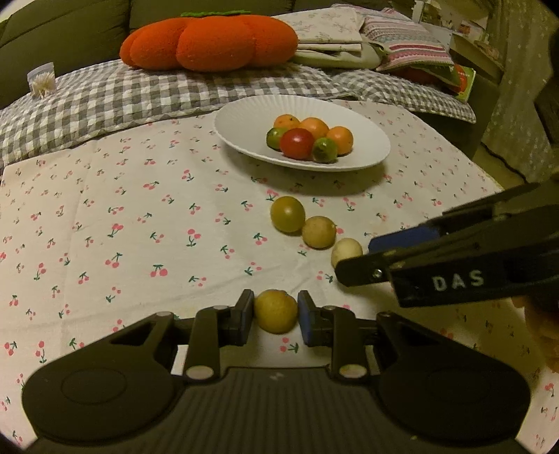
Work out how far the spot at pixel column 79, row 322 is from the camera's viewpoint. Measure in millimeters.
140 mm

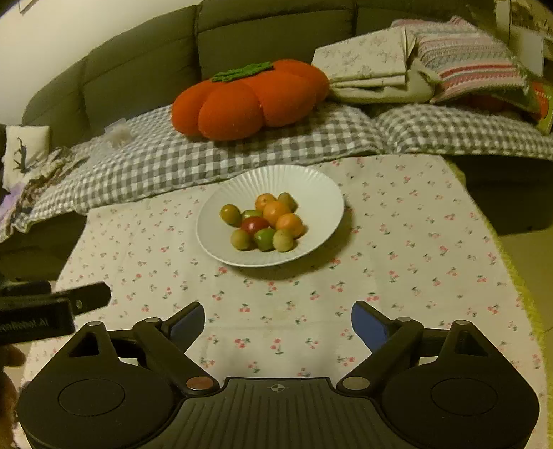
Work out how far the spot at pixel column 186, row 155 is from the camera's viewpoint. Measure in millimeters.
524 mm

